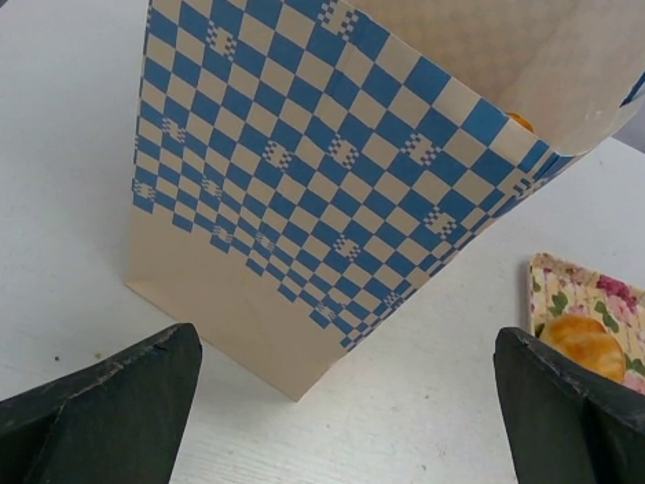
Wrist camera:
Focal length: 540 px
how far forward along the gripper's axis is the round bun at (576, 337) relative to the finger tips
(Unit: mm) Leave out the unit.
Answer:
172
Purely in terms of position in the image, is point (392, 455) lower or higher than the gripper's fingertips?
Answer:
Lower.
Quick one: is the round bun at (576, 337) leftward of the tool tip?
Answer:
No.
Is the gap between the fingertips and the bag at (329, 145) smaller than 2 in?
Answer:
No.
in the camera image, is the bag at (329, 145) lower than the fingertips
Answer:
No.
